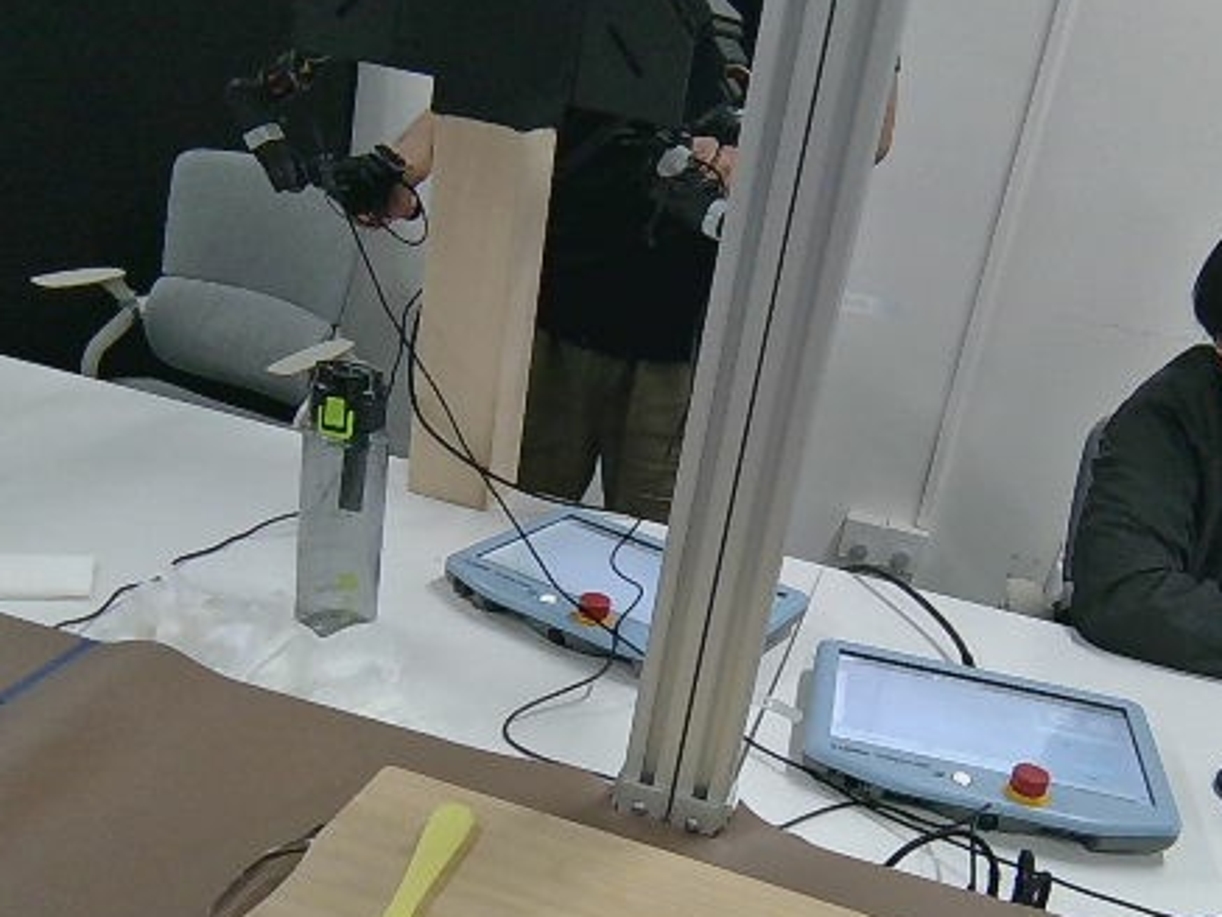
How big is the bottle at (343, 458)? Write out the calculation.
True size ~ 22.5 cm
Edges: (338, 628), (346, 359)
Size in pixels = sqrt((346 - 338)**2 + (628 - 359)**2) = 269 px
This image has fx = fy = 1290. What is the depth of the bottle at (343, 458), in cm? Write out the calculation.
Depth = focal length * true size / size in pixels = 1290 * 22.5 / 269 = 107.9 cm
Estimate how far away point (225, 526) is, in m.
1.270
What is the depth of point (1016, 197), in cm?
236.5
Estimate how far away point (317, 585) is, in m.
1.080
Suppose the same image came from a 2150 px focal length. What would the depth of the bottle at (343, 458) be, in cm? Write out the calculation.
Depth = focal length * true size / size in pixels = 2150 * 22.5 / 269 = 179.8 cm
